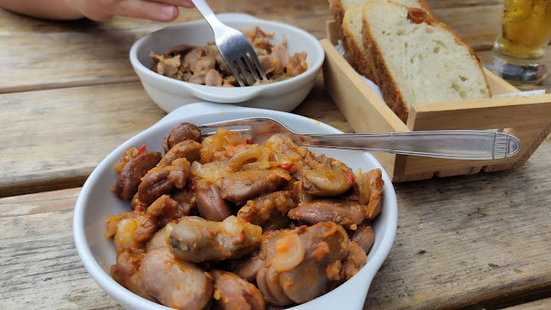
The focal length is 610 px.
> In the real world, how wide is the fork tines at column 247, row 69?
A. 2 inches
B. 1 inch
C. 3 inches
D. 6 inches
B.
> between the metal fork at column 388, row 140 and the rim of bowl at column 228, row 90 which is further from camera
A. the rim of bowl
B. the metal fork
A.
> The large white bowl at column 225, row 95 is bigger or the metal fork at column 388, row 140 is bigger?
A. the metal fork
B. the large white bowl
A.
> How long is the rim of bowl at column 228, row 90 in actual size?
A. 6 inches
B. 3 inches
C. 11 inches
A.
